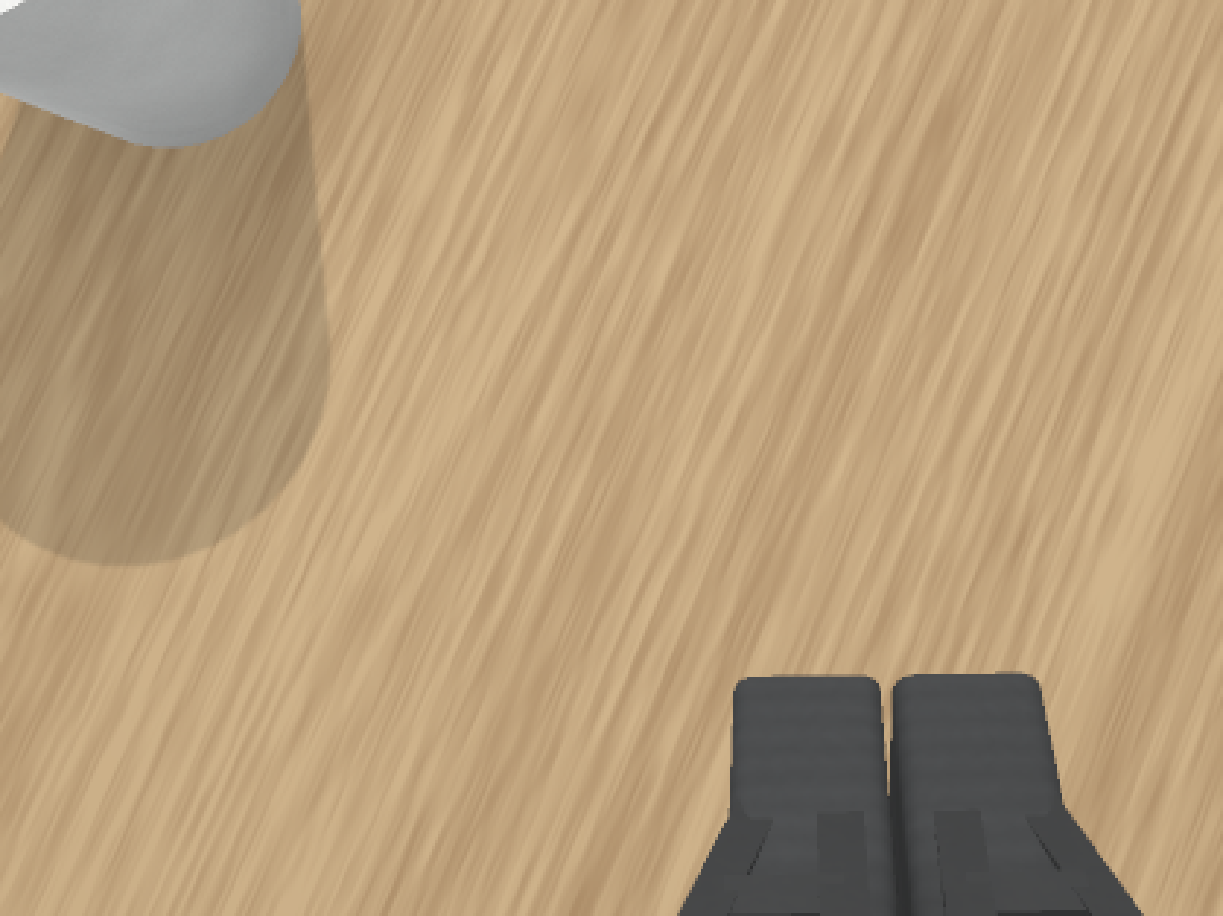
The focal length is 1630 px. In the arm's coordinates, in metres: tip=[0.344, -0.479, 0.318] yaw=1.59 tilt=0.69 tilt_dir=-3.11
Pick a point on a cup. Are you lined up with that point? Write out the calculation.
Cup: pixel (103, 18)
Spot straight below the gripper: (841, 656)
Offset right in the picture ≈ -0.117 m
Offset up in the picture ≈ 0.105 m
Picture right, in the arm's axes = (cos(yaw), sin(yaw)) = (cos(1.59), sin(1.59)) = (-0.019, 1.000)
Picture up, in the arm's axes = (-sin(yaw), cos(yaw)) = (-1.000, -0.019)
Move = offset right × picture right + offset up × picture up = -0.117 × (-0.019, 1.000) + 0.105 × (-1.000, -0.019) = (-0.103, -0.119) m
Goal = tip + move = (0.344, -0.479) + (-0.103, -0.119) = (0.241, -0.598) m
Distance to move = √((-0.103)² + (-0.119)²) = 0.157 m
Lined up (within 0.02 m)? 0.157 ≥ 0.02, so no
